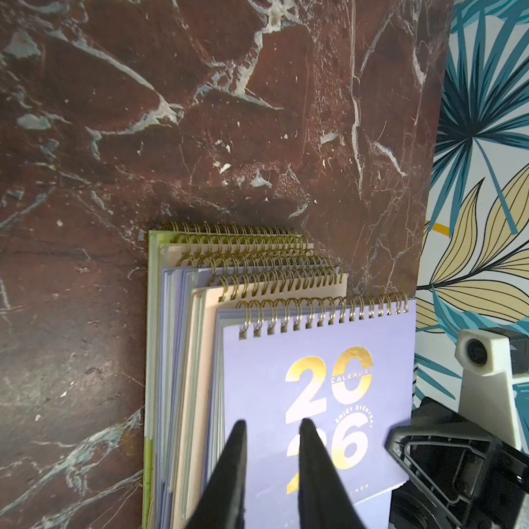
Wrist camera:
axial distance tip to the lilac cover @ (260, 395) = 5.7 cm
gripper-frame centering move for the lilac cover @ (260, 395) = 0.7 cm left, then 5.2 cm down
